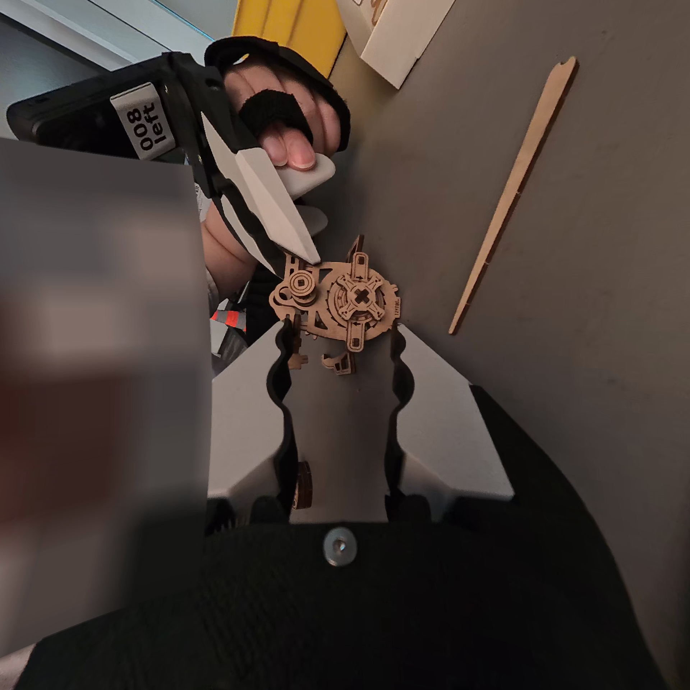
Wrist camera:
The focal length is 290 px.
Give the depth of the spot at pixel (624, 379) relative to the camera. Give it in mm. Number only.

79

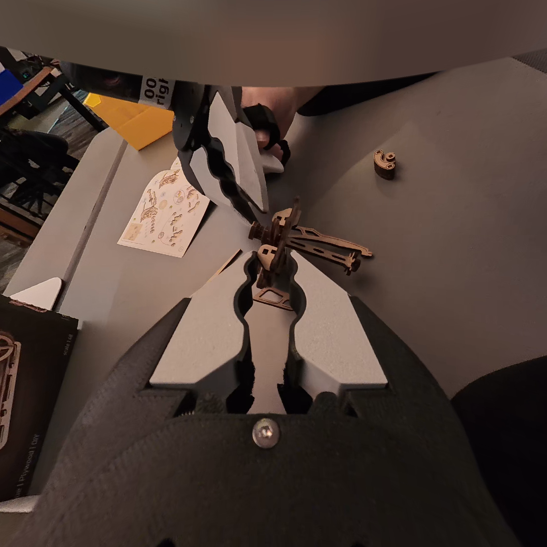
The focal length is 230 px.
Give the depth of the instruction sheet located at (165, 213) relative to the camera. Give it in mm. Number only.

313

